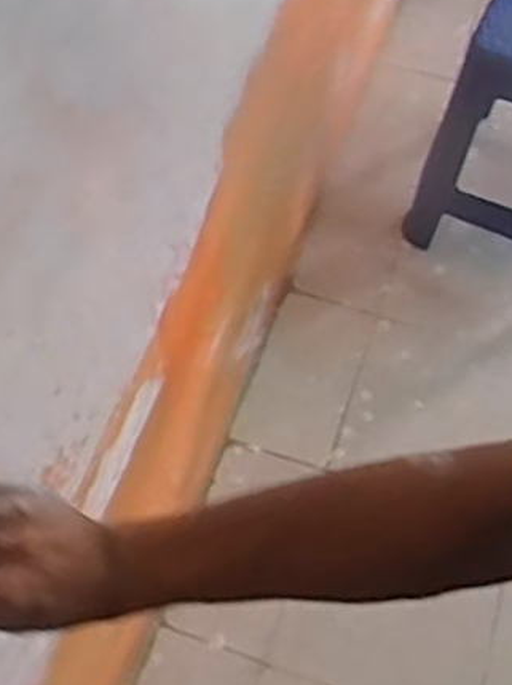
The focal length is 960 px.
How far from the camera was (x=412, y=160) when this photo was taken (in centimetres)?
185.1

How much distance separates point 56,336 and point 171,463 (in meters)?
0.585

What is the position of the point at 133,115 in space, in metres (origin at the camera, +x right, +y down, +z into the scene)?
(-0.096, -0.176, 0.737)

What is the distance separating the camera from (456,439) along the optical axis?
1.580 metres

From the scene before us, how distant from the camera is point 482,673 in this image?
1370 millimetres

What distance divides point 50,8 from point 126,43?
12.0 centimetres

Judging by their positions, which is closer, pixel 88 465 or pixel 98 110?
pixel 98 110

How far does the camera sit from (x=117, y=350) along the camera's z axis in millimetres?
870

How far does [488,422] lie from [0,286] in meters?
1.132

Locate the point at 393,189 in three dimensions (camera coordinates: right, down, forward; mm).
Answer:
(263, -293, 1816)

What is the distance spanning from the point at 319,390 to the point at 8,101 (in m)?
1.087

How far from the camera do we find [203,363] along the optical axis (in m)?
1.309

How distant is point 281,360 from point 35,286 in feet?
3.149

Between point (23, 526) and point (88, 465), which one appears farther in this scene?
point (88, 465)

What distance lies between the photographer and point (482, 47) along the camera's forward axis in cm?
135.6

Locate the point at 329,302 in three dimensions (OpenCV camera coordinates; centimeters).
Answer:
(12.6, -6.9, 165.1)

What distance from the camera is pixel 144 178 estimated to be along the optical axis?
2.633 feet

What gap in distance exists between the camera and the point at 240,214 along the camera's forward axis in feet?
5.134

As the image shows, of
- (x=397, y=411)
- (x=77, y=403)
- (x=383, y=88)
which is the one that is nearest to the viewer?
(x=77, y=403)

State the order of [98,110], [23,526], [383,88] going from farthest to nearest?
1. [383,88]
2. [98,110]
3. [23,526]

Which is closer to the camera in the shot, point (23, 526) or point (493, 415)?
point (23, 526)

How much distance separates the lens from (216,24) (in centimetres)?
89.8
